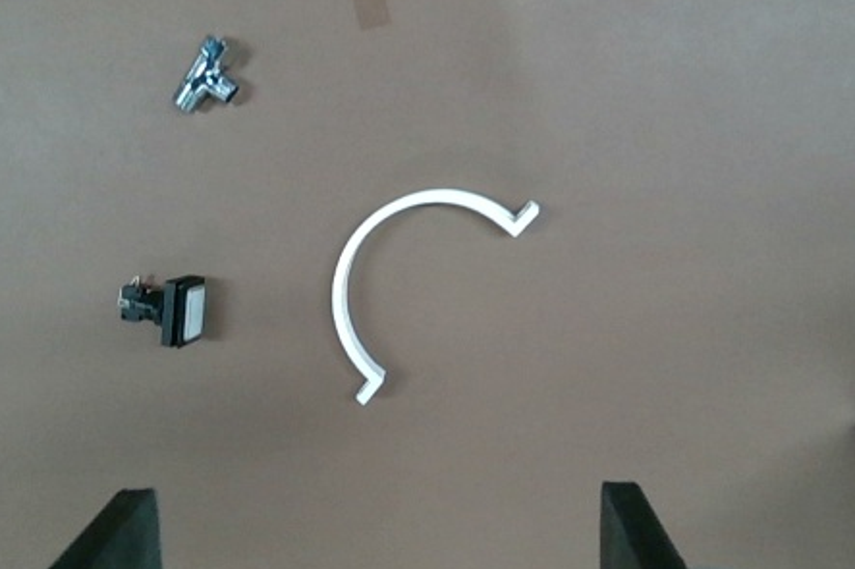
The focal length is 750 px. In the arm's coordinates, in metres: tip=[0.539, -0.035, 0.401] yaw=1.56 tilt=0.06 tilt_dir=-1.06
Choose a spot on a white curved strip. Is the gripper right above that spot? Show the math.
White curved strip: at (344, 284)
Spot straight below the gripper: (444, 237)
Offset right in the picture ≈ -0.076 m
Offset up in the picture ≈ -0.033 m
Picture right, in the arm's axes = (cos(yaw), sin(yaw)) = (cos(1.56), sin(1.56)) = (0.011, 1.000)
Picture up, in the arm's axes = (-sin(yaw), cos(yaw)) = (-1.000, 0.011)
Move = offset right · picture right + offset up · picture up = -0.076 · (0.011, 1.000) + (-0.033) · (-1.000, 0.011) = (0.032, -0.076) m
Goal = tip + move = (0.539, -0.035) + (0.032, -0.076) = (0.571, -0.111) m
Distance to move = √(0.032² + (-0.076)²) = 0.082 m
Lined up (within 0.02 m)? 0.082 ≥ 0.02, so no
